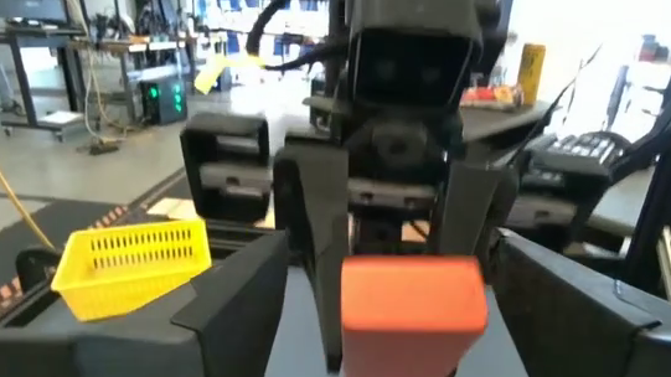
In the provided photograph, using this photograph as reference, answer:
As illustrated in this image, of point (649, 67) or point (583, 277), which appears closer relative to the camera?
point (583, 277)

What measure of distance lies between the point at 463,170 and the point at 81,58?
4.932m

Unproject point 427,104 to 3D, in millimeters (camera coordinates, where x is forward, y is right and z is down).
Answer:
(181, 42, -38)

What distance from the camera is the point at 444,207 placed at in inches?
6.22

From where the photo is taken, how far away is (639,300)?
0.214ft

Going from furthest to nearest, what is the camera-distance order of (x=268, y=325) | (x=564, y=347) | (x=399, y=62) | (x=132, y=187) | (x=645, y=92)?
(x=645, y=92) > (x=132, y=187) > (x=399, y=62) > (x=268, y=325) > (x=564, y=347)

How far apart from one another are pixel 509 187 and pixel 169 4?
18.177ft

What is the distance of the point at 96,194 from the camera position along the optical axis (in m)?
2.749

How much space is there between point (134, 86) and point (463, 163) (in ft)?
16.077

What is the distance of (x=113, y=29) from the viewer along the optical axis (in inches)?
168.03

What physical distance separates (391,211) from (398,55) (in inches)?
2.87

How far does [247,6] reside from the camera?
5.121 metres

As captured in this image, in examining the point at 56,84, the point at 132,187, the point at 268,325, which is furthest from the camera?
the point at 56,84

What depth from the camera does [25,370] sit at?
0.037 m

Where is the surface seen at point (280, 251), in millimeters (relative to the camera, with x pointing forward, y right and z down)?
(101, -14, 16)

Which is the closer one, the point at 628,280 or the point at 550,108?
the point at 628,280

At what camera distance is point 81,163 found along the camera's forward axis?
3294 mm

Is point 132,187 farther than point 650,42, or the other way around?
point 650,42

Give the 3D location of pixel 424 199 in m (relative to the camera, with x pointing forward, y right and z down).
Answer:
(0.185, 0.041, 0.005)

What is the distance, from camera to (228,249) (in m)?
0.561

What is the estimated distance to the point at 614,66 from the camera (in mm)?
3642

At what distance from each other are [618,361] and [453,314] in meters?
0.028

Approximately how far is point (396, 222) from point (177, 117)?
4942mm
